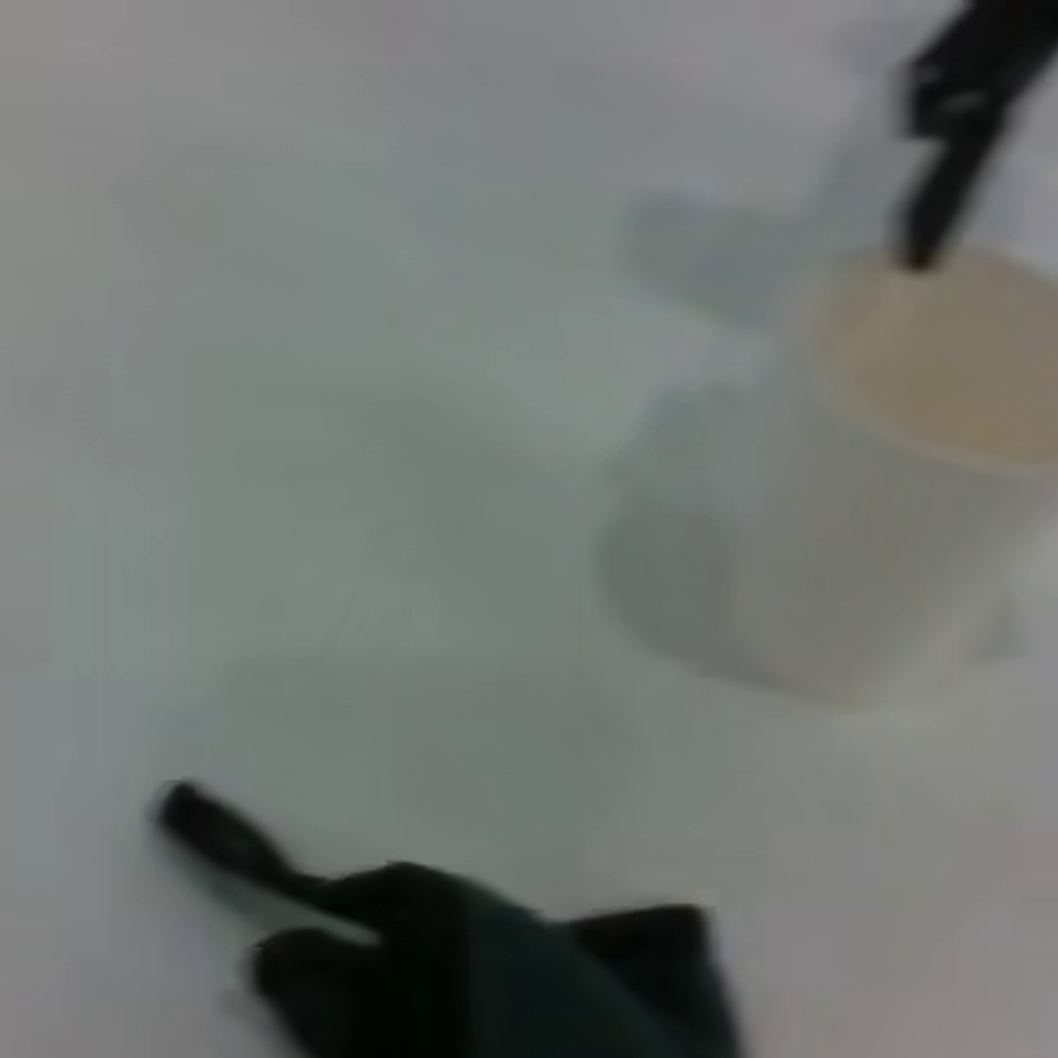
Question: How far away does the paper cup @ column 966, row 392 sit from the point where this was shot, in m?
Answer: 0.331

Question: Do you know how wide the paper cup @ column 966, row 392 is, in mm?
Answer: 57

